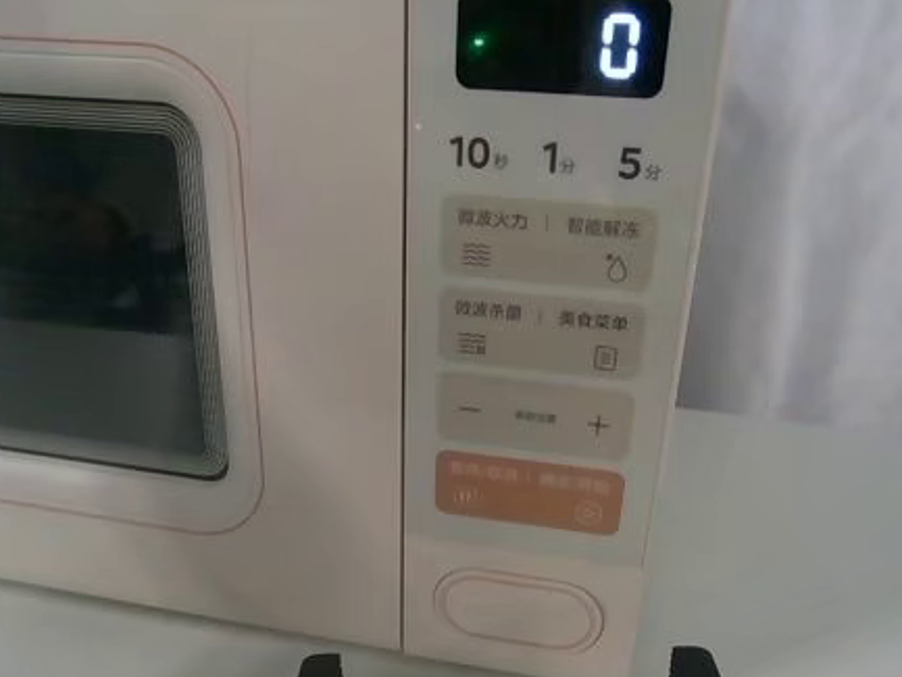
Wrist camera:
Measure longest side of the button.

58 mm

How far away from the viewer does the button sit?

279 mm

